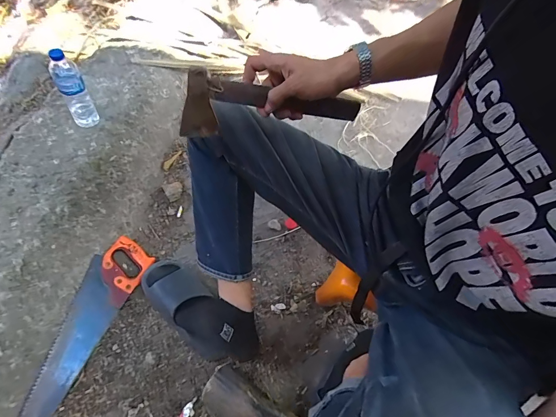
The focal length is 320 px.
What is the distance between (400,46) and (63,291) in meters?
0.860

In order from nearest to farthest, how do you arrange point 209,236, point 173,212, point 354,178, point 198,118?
point 198,118 → point 354,178 → point 209,236 → point 173,212

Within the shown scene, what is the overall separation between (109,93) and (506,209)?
1.062m

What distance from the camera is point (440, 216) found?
1.223ft

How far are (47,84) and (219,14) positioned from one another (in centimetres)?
74.0

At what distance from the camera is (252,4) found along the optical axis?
125.3 centimetres

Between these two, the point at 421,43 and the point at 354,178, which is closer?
the point at 421,43

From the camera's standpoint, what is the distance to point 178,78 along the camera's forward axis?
3.573 feet

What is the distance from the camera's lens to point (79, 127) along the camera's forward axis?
35.49 inches

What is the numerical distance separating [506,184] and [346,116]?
272 mm

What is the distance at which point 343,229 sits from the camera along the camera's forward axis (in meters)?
0.573

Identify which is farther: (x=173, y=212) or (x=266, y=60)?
(x=173, y=212)

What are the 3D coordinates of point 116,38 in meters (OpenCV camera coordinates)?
(-0.566, -0.595, 1.104)

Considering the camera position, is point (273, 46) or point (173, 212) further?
point (273, 46)

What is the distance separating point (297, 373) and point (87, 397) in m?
0.476

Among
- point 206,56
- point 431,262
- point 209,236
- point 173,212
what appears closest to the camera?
point 431,262

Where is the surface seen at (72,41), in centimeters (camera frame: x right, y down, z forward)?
(-86.1, -70.2, 131.7)

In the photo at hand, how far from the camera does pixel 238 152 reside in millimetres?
595

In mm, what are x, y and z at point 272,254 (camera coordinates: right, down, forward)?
(-17, 124, 866)

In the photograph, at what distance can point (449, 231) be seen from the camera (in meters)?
0.380

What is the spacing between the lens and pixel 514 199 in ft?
0.927

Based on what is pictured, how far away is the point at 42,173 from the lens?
0.837m

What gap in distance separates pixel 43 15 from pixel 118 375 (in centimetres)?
168.1
